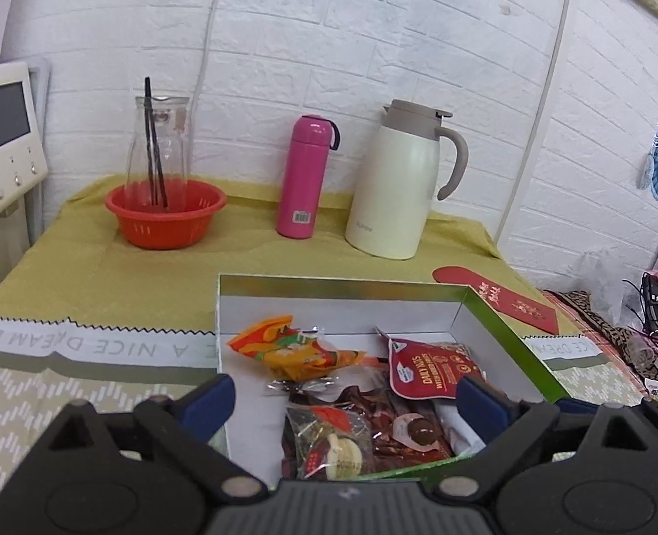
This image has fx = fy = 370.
Between the spot at (388, 298) and the spot at (551, 262), the one closer to the camera is the spot at (388, 298).
Between the spot at (633, 263) and the spot at (433, 335), the one closer to the camera is the spot at (433, 335).
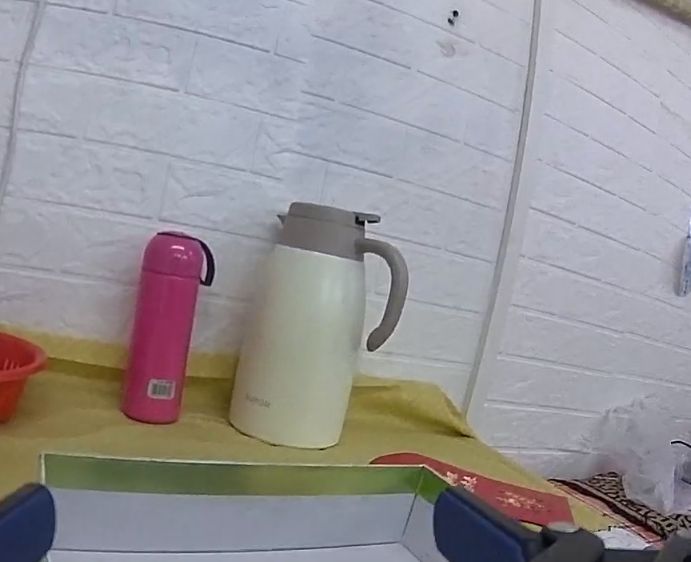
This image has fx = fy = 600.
Between the spot at (251, 296) and the spot at (655, 270), the one closer to the camera is the spot at (251, 296).
Between the spot at (292, 184) and the spot at (19, 363), the one closer to the camera is the spot at (19, 363).
